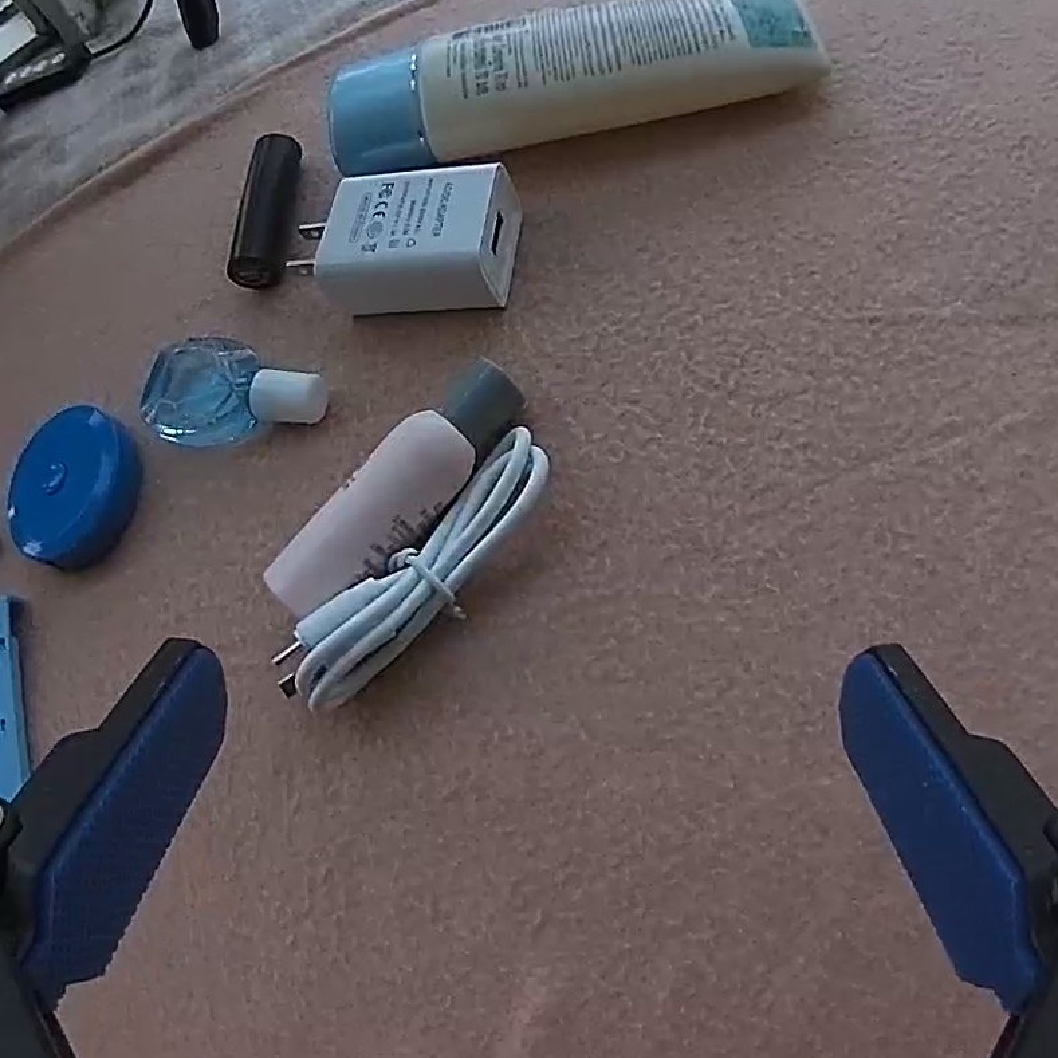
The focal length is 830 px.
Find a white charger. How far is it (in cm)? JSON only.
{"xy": [420, 240], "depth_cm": 20.0}
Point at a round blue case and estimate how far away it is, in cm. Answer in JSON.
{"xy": [74, 484], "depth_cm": 21.3}
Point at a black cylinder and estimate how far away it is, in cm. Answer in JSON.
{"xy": [262, 213], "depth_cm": 23.8}
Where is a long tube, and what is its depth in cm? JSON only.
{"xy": [581, 73], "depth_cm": 21.0}
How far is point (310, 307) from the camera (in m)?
0.23
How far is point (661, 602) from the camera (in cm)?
16.9
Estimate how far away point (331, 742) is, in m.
0.17
